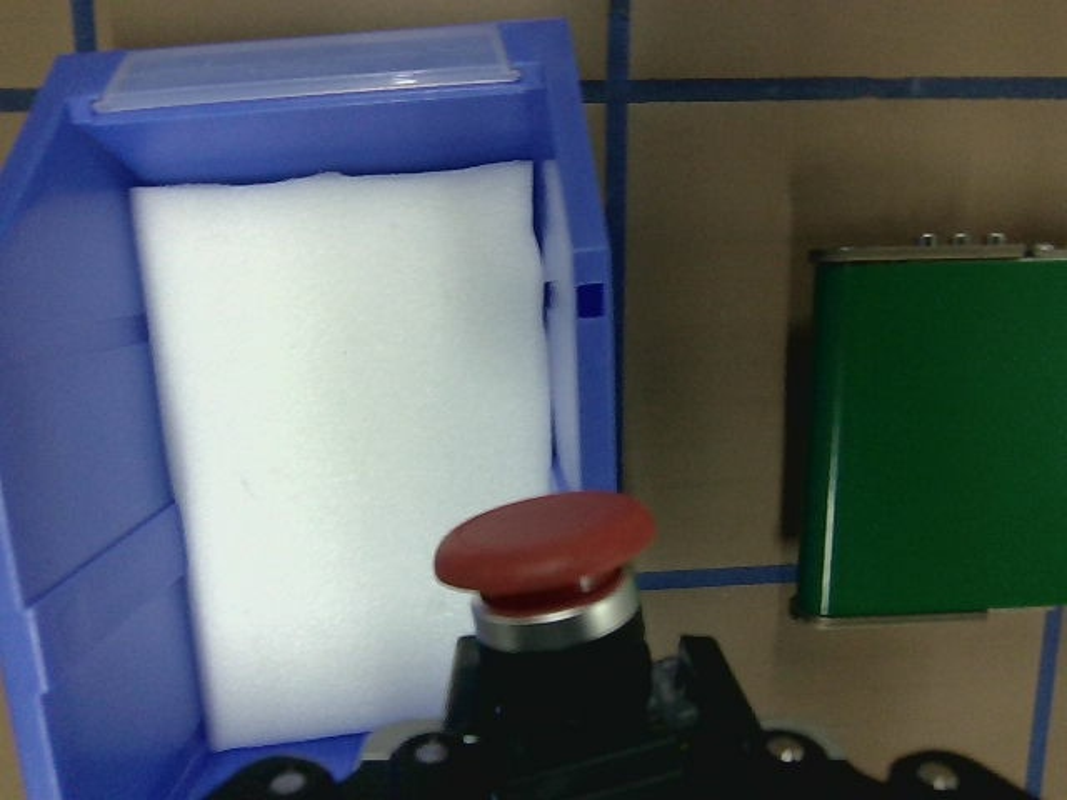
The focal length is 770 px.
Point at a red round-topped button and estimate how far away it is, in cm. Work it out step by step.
Location: (554, 549)
Edge pixels: (435, 567), (653, 536)
Span in pixels = sqrt((653 - 435)^2 + (567 - 536)^2) = 220 px
Actual span: about 4.5 cm
Depth = focal length * actual span / span in pixels = 770 * 4.5 / 220 = 15.8 cm
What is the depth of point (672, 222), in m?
0.368
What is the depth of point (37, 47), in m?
0.337
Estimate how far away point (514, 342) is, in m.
0.330
